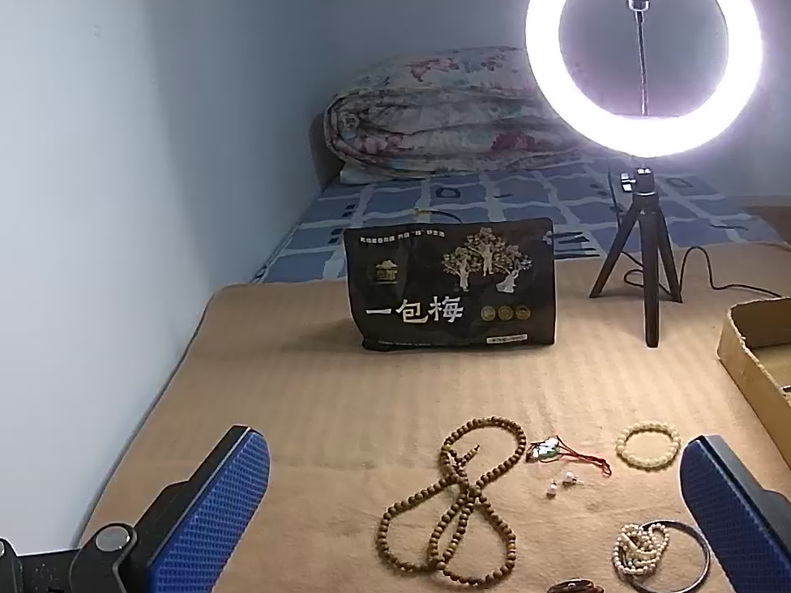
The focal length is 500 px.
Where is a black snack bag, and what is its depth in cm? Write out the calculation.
Location: (433, 283)
Edge pixels: (348, 288), (553, 281)
Size in pixels = √((553 − 348)² + (288 − 281)²) = 205 px
True size ≈ 23.5 cm
Distance from the camera = focal length × true size ÷ size in pixels = 500 × 23.5 ÷ 205 = 57.3 cm
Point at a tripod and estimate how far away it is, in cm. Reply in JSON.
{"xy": [645, 206], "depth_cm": 55.7}
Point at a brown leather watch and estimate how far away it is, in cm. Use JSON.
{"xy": [578, 590], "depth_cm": 28.9}
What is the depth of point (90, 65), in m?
0.40
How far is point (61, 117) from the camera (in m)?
0.36
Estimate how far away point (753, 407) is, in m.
0.44
